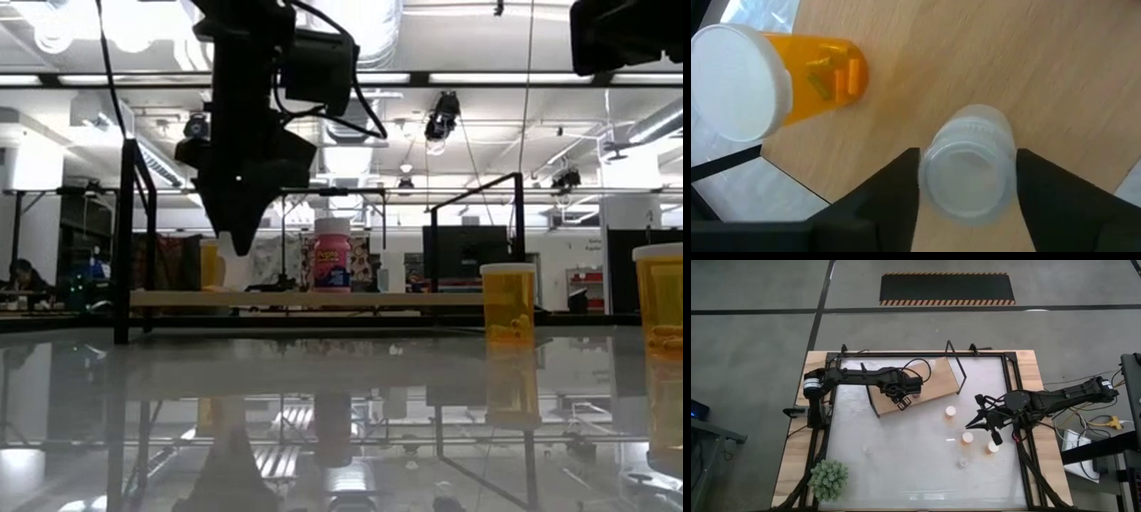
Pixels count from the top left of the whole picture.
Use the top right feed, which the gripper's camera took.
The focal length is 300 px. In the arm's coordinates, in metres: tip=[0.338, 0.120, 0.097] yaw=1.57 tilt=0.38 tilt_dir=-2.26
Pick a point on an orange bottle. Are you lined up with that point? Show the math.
Orange bottle: pixel (766, 83)
Going straight down, the gripper lands at: (968, 161)
Offset right in the picture ≈ -0.068 m
Offset up in the picture ≈ 0.029 m
Picture right, in the arm's axes = (cos(yaw), sin(yaw)) = (cos(1.57), sin(1.57)) = (0.001, 1.000)
Picture up, in the arm's axes = (-sin(yaw), cos(yaw)) = (-1.000, 0.001)
Move = offset right × picture right + offset up × picture up = -0.068 × (0.001, 1.000) + 0.029 × (-1.000, 0.001) = (-0.029, -0.068) m
Goal = tip + move = (0.338, 0.120) + (-0.029, -0.068) = (0.309, 0.052) m
Length of the move = √((-0.029)² + (-0.068)²) = 0.074 m
Lined up (within 0.02 m)? 0.074 ≥ 0.02, so no
